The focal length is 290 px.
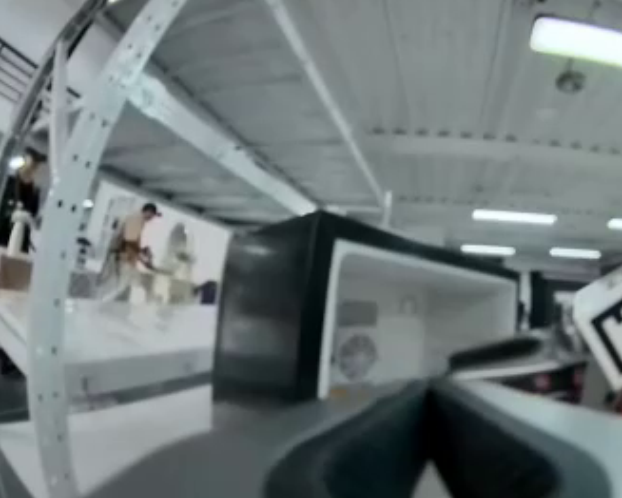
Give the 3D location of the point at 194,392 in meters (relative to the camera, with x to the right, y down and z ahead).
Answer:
(-0.539, 0.614, 1.260)

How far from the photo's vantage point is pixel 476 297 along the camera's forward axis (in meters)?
0.459

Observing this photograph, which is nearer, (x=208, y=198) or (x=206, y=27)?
(x=206, y=27)

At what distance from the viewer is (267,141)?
54.42 inches

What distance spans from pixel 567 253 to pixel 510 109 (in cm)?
334.3

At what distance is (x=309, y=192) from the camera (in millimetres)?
1996

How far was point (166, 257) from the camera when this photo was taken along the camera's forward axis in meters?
3.500

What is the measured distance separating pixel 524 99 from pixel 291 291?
2424 mm

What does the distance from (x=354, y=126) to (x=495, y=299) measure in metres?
2.465

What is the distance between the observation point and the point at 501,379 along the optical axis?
0.173 meters

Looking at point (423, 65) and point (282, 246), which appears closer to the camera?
point (282, 246)

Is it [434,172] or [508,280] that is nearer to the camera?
[508,280]

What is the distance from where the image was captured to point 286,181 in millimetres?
1794

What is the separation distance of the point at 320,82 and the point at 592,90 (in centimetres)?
204.8

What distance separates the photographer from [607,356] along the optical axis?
12.1 centimetres

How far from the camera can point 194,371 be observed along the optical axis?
55.8cm

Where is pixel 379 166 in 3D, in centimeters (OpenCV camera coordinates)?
(79.4, -102.2, 338.7)

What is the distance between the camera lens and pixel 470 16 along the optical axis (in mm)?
1194

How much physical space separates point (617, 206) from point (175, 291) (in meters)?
5.982

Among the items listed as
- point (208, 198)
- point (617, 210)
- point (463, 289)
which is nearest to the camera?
point (463, 289)

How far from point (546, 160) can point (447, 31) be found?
1702mm

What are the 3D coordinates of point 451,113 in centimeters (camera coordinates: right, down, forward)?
(112.7, -119.2, 209.5)

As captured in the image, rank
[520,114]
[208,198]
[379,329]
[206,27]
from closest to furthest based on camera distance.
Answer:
[379,329] < [206,27] < [208,198] < [520,114]
